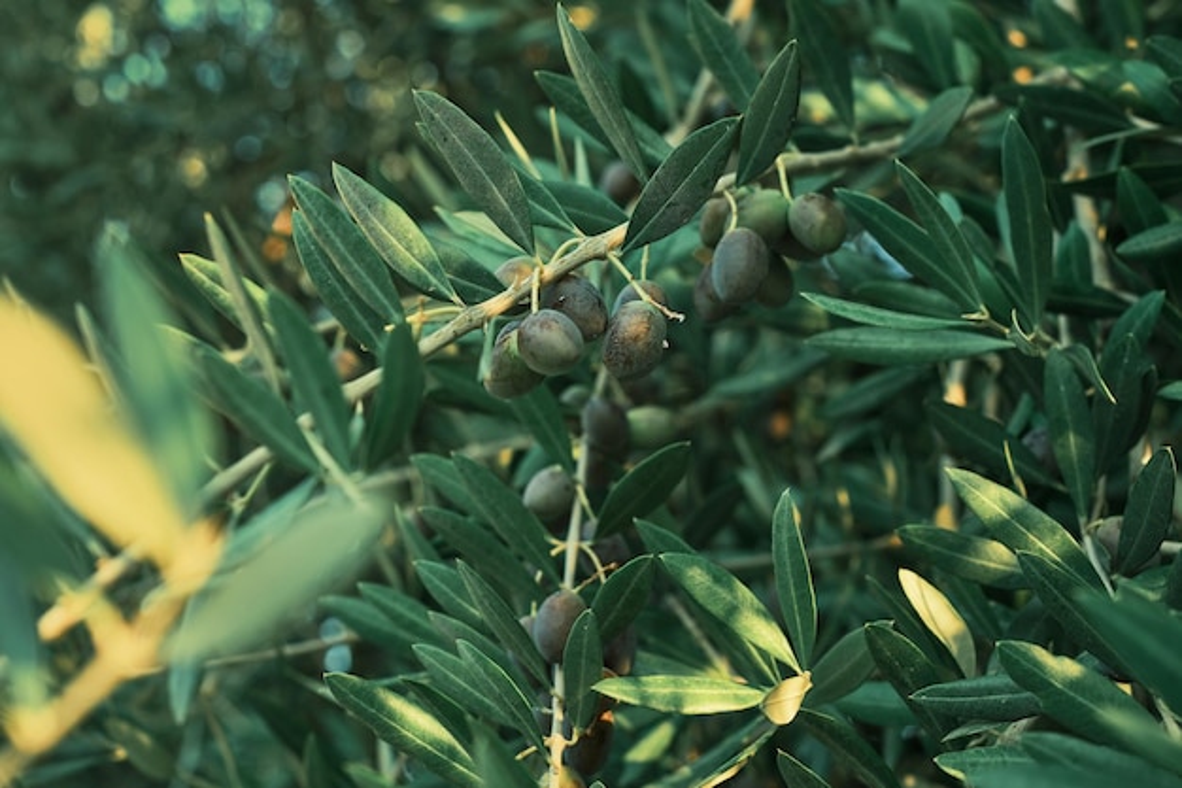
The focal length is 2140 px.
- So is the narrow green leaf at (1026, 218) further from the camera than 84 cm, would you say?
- No.
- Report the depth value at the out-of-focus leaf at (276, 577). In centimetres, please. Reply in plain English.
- Maybe 40.2 cm.
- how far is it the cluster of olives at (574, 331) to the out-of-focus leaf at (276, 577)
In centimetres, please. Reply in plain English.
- roughly 12.7 cm
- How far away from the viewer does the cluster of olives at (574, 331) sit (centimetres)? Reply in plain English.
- Somewhere near 50.5 cm.
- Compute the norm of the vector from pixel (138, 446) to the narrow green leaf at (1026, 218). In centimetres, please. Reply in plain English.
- Approximately 28.3 cm.
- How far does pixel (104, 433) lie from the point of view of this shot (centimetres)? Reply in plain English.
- Close to 37.5 cm.
